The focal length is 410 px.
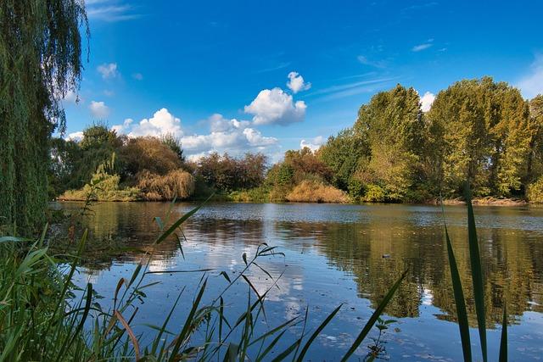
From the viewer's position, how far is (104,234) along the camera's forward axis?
11.3m

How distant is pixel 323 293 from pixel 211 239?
19.7 ft

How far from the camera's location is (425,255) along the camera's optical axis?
9188 mm

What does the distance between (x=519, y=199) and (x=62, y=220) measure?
39385 millimetres

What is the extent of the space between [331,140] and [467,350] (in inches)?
1666

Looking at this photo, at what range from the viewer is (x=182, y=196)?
31156 mm

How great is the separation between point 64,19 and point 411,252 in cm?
836

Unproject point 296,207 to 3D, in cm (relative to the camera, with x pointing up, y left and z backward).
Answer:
(-184, -175, -2894)

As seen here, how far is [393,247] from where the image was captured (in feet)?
33.6

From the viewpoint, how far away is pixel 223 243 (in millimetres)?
10531

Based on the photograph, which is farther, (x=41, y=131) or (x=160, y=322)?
(x=41, y=131)

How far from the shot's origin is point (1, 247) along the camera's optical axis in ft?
10.2

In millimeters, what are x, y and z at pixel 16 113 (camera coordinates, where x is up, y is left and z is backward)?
(784, 2947, -4785)

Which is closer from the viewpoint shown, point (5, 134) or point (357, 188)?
point (5, 134)

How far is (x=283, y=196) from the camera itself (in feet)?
126

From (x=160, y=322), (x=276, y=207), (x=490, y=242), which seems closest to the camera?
(x=160, y=322)

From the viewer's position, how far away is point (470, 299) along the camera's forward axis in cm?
550

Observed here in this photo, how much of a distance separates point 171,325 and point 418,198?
36142mm

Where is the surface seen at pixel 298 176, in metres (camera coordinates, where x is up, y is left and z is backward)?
(0.40, -2.49, -38.62)

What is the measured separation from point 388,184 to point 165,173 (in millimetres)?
19108

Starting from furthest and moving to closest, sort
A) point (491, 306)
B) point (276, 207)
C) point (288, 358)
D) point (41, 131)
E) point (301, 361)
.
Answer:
point (276, 207) → point (41, 131) → point (491, 306) → point (288, 358) → point (301, 361)

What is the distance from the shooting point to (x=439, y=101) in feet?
124

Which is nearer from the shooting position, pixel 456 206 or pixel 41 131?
pixel 41 131
